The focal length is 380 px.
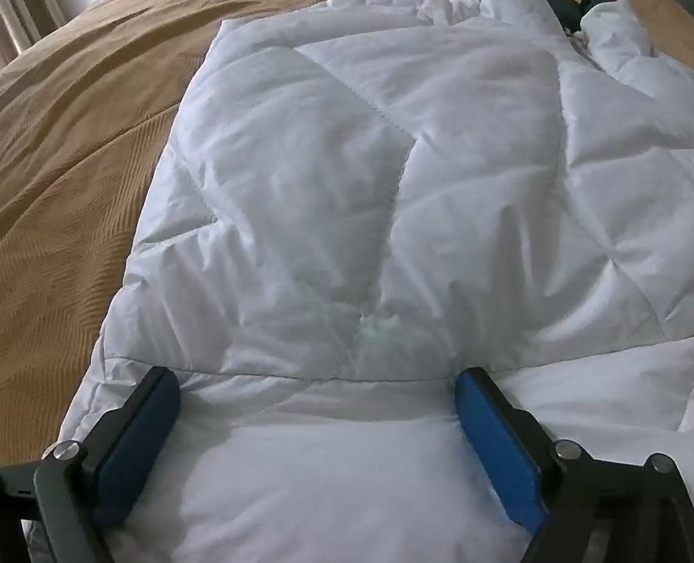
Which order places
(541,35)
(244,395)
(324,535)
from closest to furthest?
(324,535) < (244,395) < (541,35)

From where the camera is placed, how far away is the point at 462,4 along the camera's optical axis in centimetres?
23.2

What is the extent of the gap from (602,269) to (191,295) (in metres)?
0.139

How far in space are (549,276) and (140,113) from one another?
0.826 feet

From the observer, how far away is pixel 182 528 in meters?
0.073

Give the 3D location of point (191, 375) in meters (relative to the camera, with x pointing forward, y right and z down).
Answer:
(0.107, -0.048, 0.030)

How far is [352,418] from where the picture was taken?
0.343 feet

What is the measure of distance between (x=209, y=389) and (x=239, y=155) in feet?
0.289

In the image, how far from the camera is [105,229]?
15.5 cm

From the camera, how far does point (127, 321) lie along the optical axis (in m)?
0.108

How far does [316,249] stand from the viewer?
11.6 centimetres

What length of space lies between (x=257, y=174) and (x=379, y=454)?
0.335 ft

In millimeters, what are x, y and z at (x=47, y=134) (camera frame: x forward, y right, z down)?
(202, -227, -111)

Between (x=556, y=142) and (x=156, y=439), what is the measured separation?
0.177 m

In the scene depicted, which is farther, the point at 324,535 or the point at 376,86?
the point at 376,86

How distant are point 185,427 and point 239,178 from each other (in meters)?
0.088

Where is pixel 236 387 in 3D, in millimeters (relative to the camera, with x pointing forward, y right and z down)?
(106, -33, 32)

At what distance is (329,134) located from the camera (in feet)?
0.444

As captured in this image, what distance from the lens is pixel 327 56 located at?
0.548ft

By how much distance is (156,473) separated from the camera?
0.085 metres

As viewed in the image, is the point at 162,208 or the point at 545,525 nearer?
the point at 545,525

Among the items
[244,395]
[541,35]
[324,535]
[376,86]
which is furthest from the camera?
[541,35]
